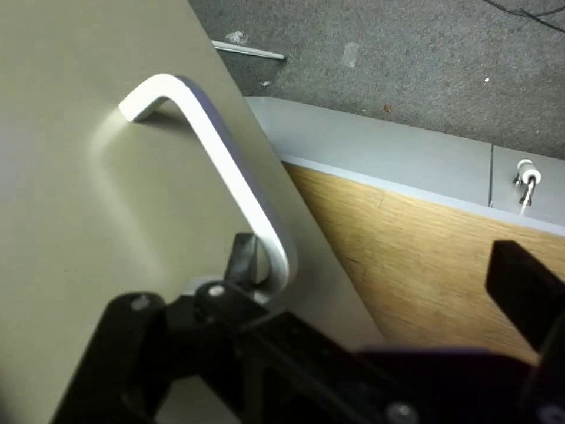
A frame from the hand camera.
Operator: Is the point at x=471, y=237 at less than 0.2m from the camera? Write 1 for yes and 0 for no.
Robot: 0
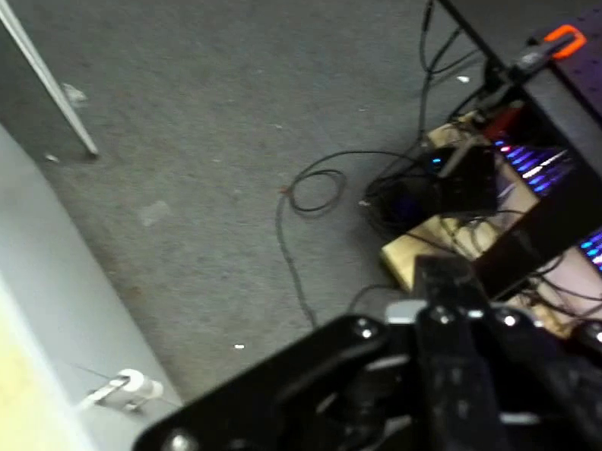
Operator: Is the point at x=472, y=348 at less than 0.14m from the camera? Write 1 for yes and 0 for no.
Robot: 1
